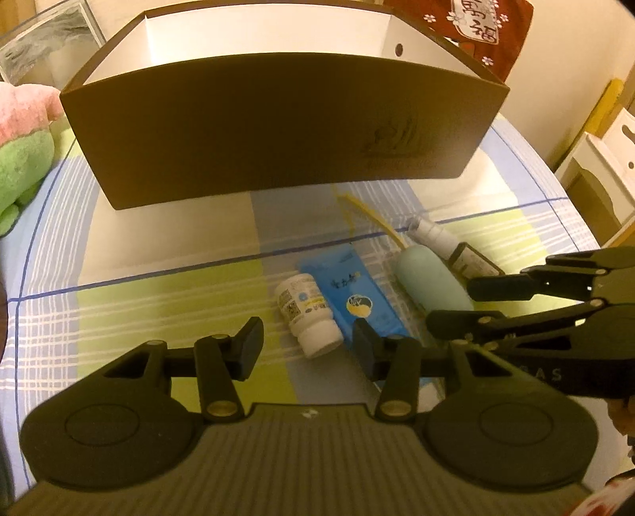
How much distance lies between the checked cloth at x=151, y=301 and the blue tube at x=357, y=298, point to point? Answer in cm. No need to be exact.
14
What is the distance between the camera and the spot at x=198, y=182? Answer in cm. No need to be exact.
22
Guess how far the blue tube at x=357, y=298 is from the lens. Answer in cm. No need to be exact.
20
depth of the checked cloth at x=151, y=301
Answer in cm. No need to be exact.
18
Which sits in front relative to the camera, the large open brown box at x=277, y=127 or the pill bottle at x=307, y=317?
pill bottle
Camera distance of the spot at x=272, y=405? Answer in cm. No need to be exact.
6
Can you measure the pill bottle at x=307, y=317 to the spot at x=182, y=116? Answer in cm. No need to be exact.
14
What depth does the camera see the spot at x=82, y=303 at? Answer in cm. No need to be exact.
17
